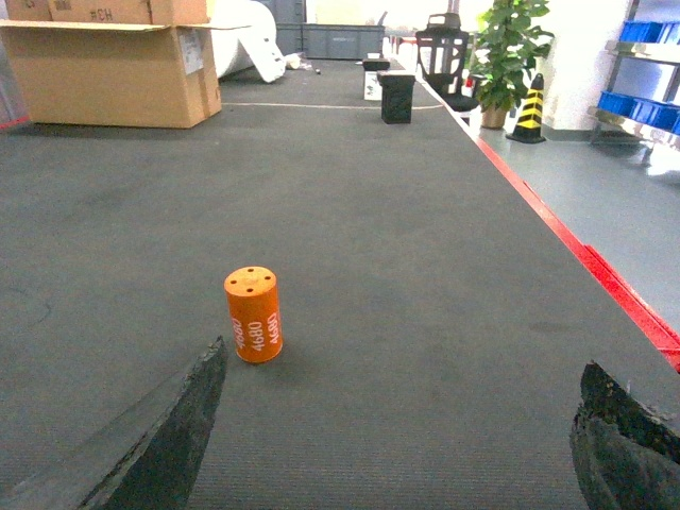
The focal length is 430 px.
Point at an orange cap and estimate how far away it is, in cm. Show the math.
Location: (254, 316)
Edge pixels: (247, 267), (264, 362)
Size in the image = √((264 - 247)² + (362 - 267)²) = 97 px
Physical size ≈ 9.1 cm
Depth = focal length × physical size / size in the image = 430 × 9.1 / 97 = 40.3 cm
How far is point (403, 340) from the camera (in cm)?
43.3
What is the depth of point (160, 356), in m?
0.408
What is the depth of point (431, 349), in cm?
42.3
